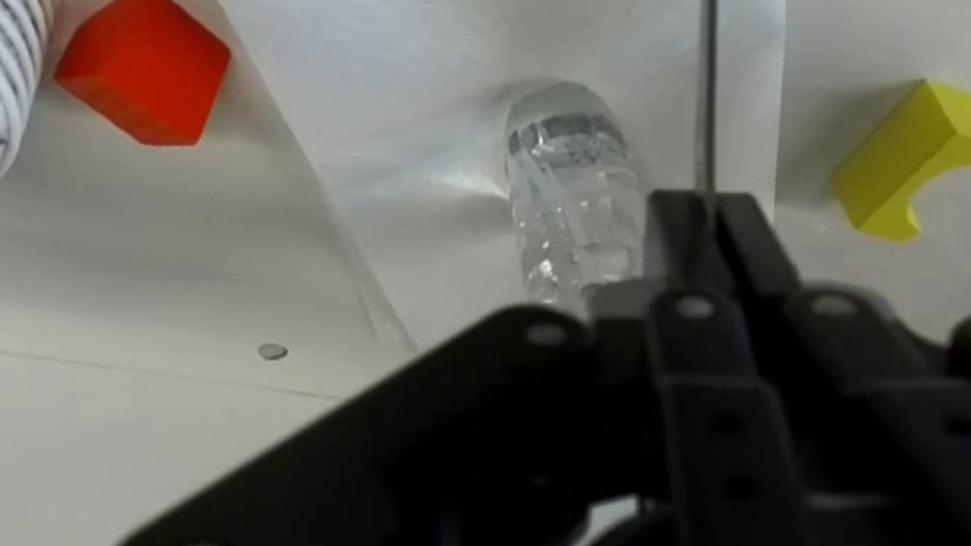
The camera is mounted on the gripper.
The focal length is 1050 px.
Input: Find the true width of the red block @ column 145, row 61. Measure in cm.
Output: 4.9 centimeters.
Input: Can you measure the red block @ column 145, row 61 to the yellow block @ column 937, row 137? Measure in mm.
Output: 285 millimeters.
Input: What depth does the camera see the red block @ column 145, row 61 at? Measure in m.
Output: 0.337 meters.
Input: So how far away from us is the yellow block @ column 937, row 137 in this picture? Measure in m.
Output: 0.398 meters.
